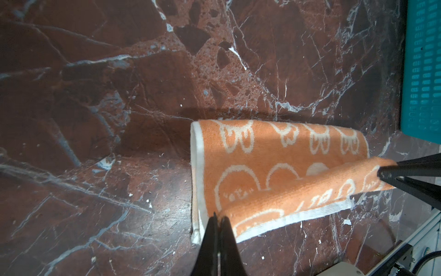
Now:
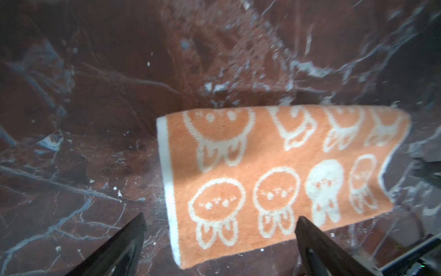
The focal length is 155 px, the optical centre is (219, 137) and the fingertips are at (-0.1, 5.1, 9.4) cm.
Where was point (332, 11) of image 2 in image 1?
[299, 70]
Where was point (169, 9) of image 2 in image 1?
[197, 71]
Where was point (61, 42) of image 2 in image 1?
[125, 92]
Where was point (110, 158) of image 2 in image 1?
[147, 175]
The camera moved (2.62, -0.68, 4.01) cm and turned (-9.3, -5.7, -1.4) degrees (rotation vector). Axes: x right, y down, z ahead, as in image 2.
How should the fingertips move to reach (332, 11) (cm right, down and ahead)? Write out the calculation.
Same point in image 1: (299, 70)
Lens distortion: small
Without the rotation = (299, 70) rotated by (9.3, 5.7, 1.4) degrees = (331, 34)
Disparity in y = 34 - 11 = 23 px
Pixels from centre = 34 - 137 = -103 px
Depth = (focal length * move down - pixels from centre * move ahead) / disparity = (155 * (-0.68) - (-103) * 4.01) / 23 = (-105.4 - (-413.03)) / 23 = 307.63 / 23 = 13.4 cm
Right of the camera ≈ 9.8 cm
Down from the camera ≈ -10.2 cm
Offset = (right, down, depth) - fingertips = (9.8, -10.2, 13.4) - (-0.1, 5.1, 9.4) = (9.9, -15.3, 4.0) cm
Between the fingers? no
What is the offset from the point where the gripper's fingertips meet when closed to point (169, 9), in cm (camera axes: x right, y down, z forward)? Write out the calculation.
Same point in image 1: (197, 71)
Lens distortion: small
Without the rotation = (197, 71) rotated by (9.3, 5.7, 1.4) degrees = (213, 39)
Disparity in x = 213 - 169 = 44 px
Pixels from centre = 213 - 219 = -6 px
Depth = (focal length * move right - pixels from centre * move ahead) / disparity = (155 * 2.62 - (-6) * 4.01) / 44 = (406.1 - (-24.06)) / 44 = 430.16 / 44 = 9.8 cm
Right of the camera ≈ -3.2 cm
Down from the camera ≈ -7.5 cm
Offset = (right, down, depth) - fingertips = (-3.2, -7.5, 9.8) - (-0.1, 5.1, 9.4) = (-3.1, -12.6, 0.4) cm
Between the fingers? no
